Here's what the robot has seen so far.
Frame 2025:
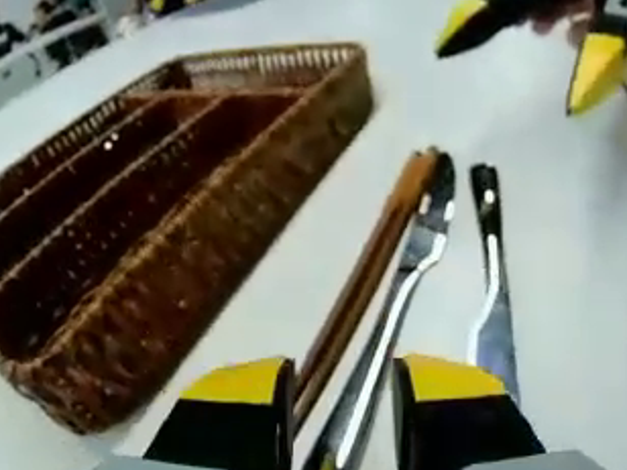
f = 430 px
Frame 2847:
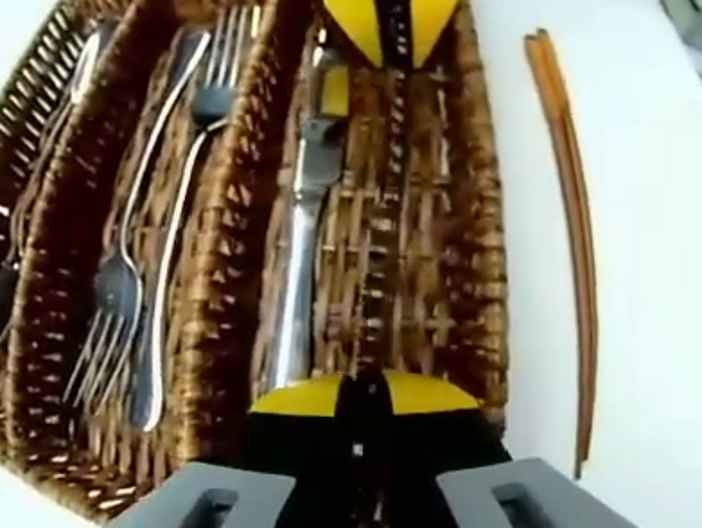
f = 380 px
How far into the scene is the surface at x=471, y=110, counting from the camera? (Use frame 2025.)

Approximately 31.1 cm.

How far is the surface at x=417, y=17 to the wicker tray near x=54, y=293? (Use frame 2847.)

Best guess: 19.2 cm.

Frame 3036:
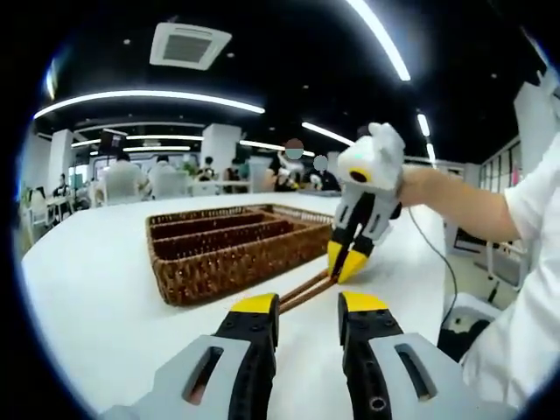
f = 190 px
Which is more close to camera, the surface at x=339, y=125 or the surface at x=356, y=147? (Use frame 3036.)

Pretty sure it's the surface at x=356, y=147.

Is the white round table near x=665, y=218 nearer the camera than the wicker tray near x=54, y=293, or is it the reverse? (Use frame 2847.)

The wicker tray is in front.

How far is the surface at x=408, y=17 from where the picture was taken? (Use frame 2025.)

The depth is 55.7 cm.

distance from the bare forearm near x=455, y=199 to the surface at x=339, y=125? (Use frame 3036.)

Roughly 443.4 cm in a straight line.

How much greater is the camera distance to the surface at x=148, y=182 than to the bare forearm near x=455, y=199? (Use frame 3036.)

My estimate is 132.2 cm.

